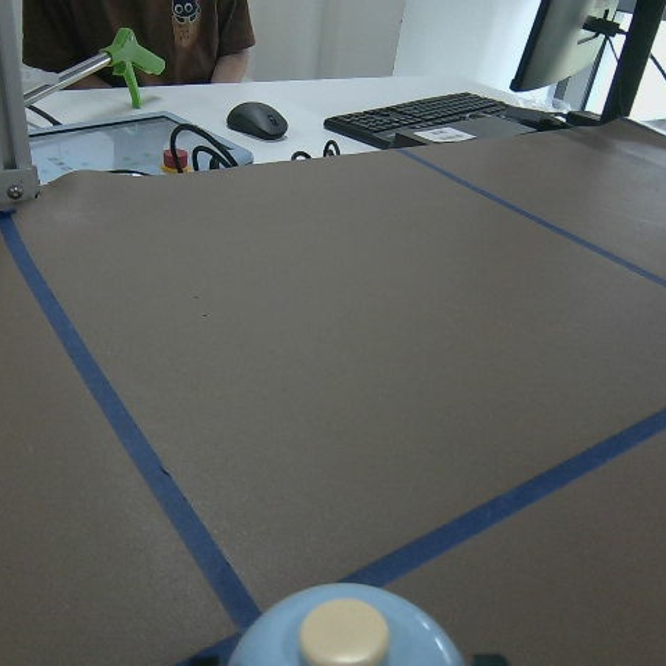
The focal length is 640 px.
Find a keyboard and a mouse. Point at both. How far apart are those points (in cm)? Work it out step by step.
Keyboard: pixel (373, 125), depth ~ 103.9 cm
Mouse: pixel (255, 118), depth ~ 98.2 cm
Offset in the image plane ~ 18.6 cm
Depth offset = 103.9 - 98.2 = 5.7 cm
Straight-line distance = sqrt(offset in the image plane**2 + depth offset**2) = sqrt(18.6**2 + 5.7**2) = 19.5 cm
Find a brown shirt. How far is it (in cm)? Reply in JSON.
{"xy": [188, 33], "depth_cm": 139.3}
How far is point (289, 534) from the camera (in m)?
0.247
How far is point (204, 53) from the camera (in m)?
1.439
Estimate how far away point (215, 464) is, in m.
0.274
